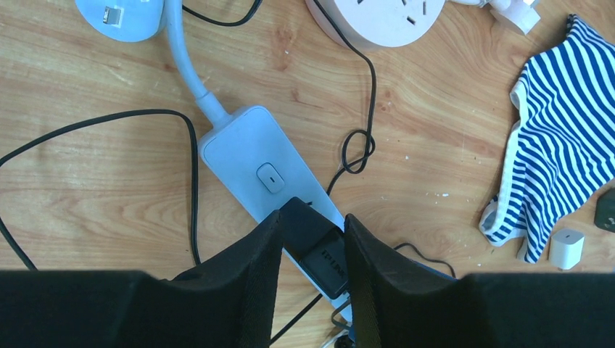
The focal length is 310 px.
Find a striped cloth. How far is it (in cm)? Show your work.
Position in the image: (560, 148)
Opposite edges: (532, 262), (589, 26)
Span in pixels = sqrt((589 - 532)^2 + (262 - 26)^2) = 243 px
Actual span: about 27.1 cm
Distance from the camera = focal length * actual span / span in pixels = 310 * 27.1 / 243 = 34.6 cm
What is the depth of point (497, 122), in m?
0.315
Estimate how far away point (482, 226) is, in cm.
33.0
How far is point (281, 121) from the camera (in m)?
0.203
